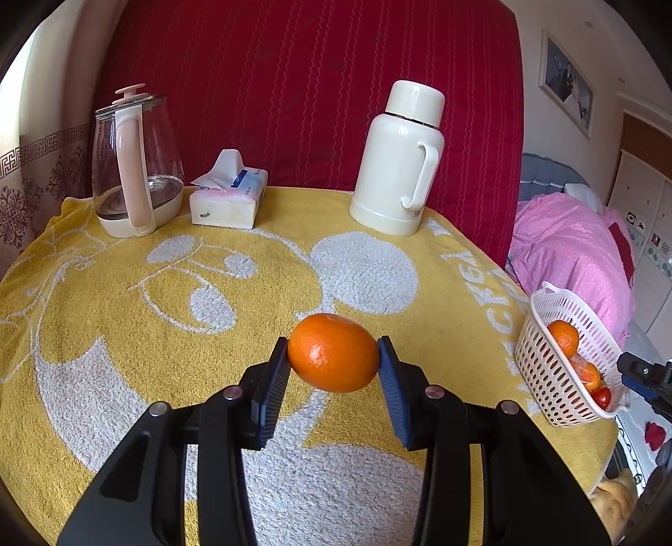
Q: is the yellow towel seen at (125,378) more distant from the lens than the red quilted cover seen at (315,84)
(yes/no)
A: No
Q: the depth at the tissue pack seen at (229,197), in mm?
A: I'd say 304 mm.
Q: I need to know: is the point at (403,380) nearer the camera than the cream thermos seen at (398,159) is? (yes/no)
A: Yes
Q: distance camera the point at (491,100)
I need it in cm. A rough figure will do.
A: It's roughly 74 cm from the lens.
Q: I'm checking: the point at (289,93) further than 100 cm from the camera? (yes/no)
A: No
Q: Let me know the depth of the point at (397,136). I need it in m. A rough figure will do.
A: 0.32 m.
